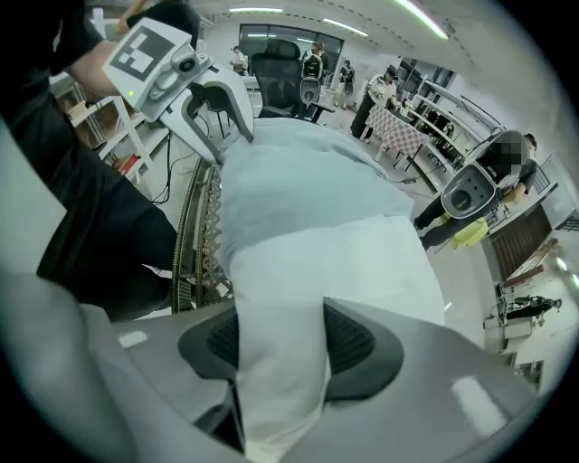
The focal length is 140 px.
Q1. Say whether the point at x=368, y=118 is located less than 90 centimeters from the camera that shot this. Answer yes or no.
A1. no

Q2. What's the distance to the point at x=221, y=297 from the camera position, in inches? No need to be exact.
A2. 10

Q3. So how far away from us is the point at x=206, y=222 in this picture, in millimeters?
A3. 321

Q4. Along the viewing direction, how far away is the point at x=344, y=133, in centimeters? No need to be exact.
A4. 229

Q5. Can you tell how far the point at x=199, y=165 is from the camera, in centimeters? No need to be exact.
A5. 40

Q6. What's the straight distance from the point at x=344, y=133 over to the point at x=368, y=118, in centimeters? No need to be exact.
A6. 56

